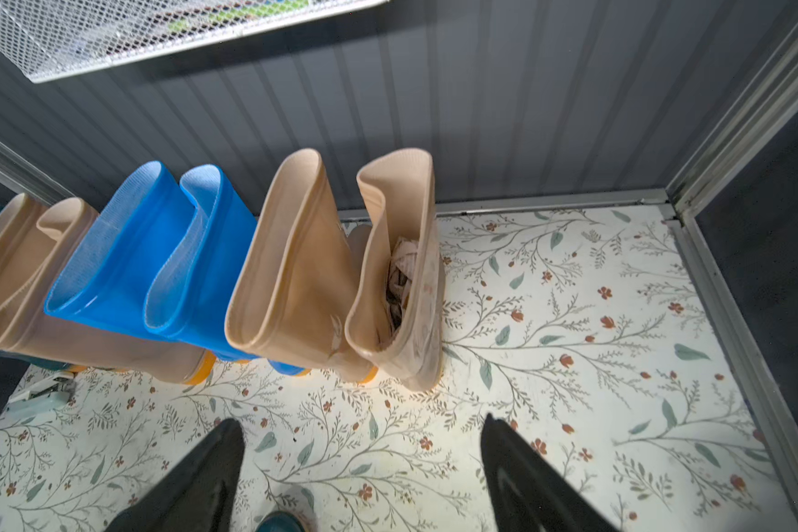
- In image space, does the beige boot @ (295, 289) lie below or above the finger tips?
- Above.
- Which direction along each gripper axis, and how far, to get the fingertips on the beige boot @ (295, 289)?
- 2.2 inches left / 1.4 inches down / 5.5 inches forward.
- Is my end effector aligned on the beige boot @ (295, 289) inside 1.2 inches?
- No.
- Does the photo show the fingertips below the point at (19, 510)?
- No.
